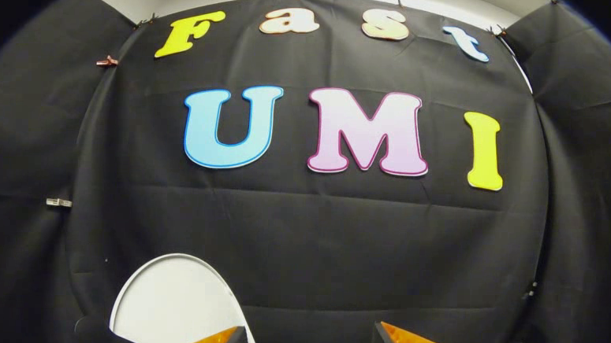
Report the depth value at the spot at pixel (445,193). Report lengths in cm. 72.1 centimeters
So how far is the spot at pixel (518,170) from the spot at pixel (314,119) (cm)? 76.9 centimeters
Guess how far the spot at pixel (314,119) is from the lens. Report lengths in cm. 79.1 centimeters
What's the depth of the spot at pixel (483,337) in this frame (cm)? 57.9 centimeters
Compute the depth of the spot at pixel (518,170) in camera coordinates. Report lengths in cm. 72.8 centimeters
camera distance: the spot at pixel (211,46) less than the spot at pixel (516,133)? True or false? False
